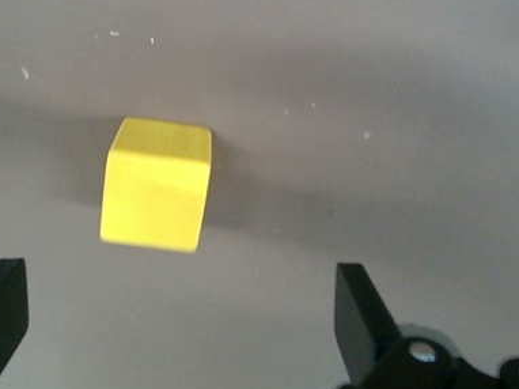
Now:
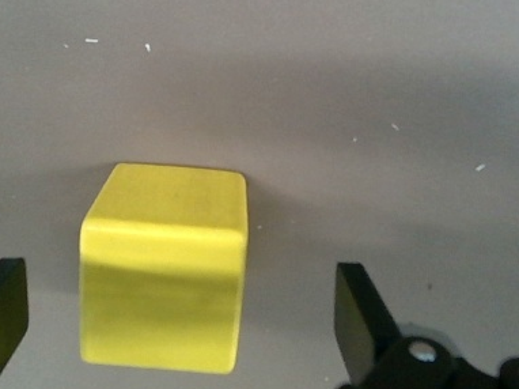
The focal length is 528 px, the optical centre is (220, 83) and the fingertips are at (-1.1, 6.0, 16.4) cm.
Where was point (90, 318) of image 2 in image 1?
[108, 212]
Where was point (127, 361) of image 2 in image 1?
[130, 239]
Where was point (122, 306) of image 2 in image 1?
[130, 205]
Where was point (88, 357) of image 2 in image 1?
[106, 236]
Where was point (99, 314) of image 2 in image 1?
[114, 210]
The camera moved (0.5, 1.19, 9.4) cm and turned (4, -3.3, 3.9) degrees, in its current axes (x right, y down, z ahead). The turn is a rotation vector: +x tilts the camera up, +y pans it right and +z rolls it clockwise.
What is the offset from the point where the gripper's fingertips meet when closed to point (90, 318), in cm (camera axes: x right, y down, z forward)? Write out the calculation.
Same point in image 1: (108, 212)
Lens distortion: small
Without the rotation = (108, 212) rotated by (-4, 3.3, -3.9) degrees = (148, 257)
Disparity in y = 257 - 318 = -61 px
Pixels from centre = 257 - 83 = 174 px
Depth = (focal length * move down - pixels from centre * move ahead) / disparity = (528 * 1.19 - 174 * 9.4) / (-61) = (628.32 - 1635.6) / (-61) = -1007.28 / (-61) = 16.5 cm
Right of the camera = (x - centre x) * depth / focal length = (90 - 220) * 16.5 / 528 = -4.1 cm
Down from the camera = (y - centre y) * depth / focal length = (318 - 83) * 16.5 / 528 = 7.3 cm
Offset = (right, down, depth) - fingertips = (-4.1, 7.3, 16.5) - (-1.1, 6.0, 16.4) = (-3.0, 1.3, 0.1) cm
Would the fingertips close on that exact spot? maybe
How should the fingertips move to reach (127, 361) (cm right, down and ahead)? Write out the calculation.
Same point in image 1: (130, 239)
Lens distortion: small
Without the rotation = (130, 239) rotated by (-4, 3.3, -3.9) degrees = (171, 283)
Disparity in y = 283 - 361 = -78 px
Pixels from centre = 283 - 83 = 200 px
Depth = (focal length * move down - pixels from centre * move ahead) / disparity = (528 * 1.19 - 200 * 9.4) / (-78) = (628.32 - 1880) / (-78) = -1251.68 / (-78) = 16.0 cm
Right of the camera = (x - centre x) * depth / focal length = (127 - 220) * 16.0 / 528 = -2.8 cm
Down from the camera = (y - centre y) * depth / focal length = (361 - 83) * 16.0 / 528 = 8.4 cm
Offset = (right, down, depth) - fingertips = (-2.8, 8.4, 16.0) - (-1.1, 6.0, 16.4) = (-1.7, 2.4, -0.4) cm
Would the fingertips close on that exact spot? no
